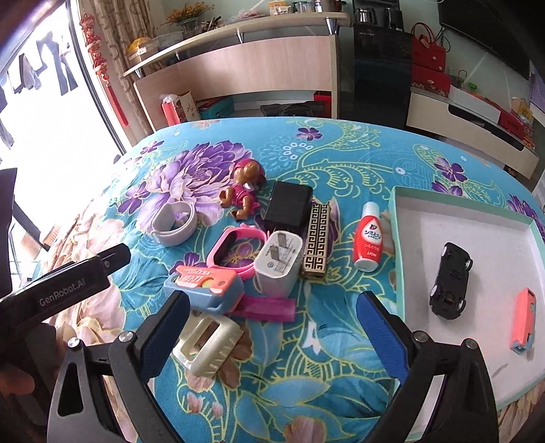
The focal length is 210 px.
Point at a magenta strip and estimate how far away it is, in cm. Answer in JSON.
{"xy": [269, 308], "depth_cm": 15.9}
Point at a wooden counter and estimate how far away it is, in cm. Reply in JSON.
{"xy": [245, 65], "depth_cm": 107.4}
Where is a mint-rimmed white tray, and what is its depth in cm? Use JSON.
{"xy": [395, 239], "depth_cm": 16.5}
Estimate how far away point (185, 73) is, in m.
1.178
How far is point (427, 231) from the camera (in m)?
0.182
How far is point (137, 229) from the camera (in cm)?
24.8
